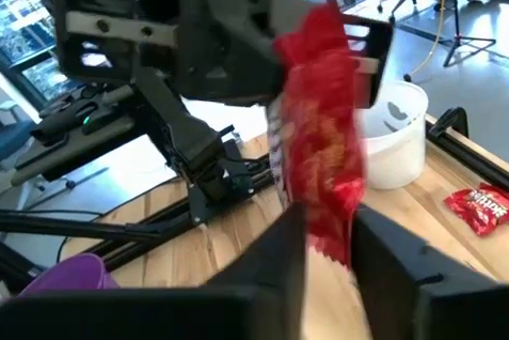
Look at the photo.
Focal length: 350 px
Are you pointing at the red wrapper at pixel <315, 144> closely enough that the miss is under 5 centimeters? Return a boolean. True
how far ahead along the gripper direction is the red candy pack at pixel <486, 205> 298 millimeters
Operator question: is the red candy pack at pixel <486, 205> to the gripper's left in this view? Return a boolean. False
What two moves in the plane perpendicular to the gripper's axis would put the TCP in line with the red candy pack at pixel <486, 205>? Right 229 millimeters, down 159 millimeters
